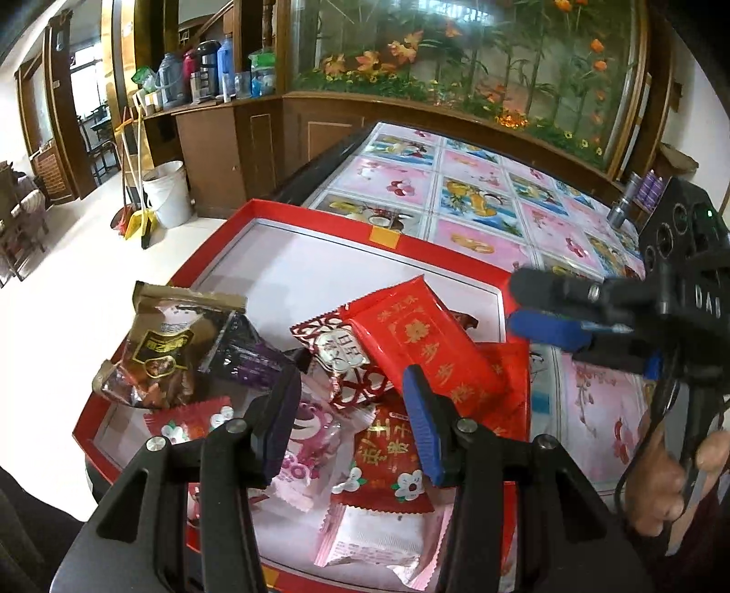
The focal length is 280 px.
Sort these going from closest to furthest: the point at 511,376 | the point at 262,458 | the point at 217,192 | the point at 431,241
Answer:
the point at 262,458, the point at 511,376, the point at 431,241, the point at 217,192

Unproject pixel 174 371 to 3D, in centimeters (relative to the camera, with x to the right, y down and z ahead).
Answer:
(-9.2, 3.8, 12.3)

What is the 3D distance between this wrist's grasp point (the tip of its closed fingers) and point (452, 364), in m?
0.061

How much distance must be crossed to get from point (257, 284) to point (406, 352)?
0.435 ft

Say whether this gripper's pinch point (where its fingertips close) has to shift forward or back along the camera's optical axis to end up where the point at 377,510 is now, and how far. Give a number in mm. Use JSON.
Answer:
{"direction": "back", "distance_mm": 21}

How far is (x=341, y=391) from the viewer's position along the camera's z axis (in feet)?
0.488

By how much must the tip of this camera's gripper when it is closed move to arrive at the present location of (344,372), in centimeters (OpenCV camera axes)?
(-0.3, 0.6, 2.2)

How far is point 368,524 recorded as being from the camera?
0.359ft

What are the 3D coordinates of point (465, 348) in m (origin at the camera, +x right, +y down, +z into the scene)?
(0.067, 0.029, 0.154)

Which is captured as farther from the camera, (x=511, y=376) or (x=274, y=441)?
(x=511, y=376)

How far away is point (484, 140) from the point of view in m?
1.063

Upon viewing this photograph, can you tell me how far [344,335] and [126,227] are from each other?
2.102m

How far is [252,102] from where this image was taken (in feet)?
3.531

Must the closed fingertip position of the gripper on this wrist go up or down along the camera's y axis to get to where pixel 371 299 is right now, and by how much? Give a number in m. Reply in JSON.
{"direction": "up", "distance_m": 0.034}

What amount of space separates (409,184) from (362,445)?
1.192 ft

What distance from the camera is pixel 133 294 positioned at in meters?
0.149

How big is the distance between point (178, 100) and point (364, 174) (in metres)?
1.531

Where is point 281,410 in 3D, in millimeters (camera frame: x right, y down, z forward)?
(-23, 36, 85)

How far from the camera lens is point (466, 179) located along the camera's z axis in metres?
0.428

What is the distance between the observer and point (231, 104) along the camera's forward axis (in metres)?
1.025

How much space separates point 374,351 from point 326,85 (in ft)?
4.668

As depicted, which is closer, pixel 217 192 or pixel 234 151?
pixel 234 151

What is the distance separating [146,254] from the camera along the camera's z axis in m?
1.364

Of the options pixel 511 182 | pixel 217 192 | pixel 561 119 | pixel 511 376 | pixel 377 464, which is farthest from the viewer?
pixel 217 192

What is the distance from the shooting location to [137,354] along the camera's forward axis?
0.121m

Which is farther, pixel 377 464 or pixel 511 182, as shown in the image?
pixel 511 182

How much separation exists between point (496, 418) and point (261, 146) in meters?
1.535
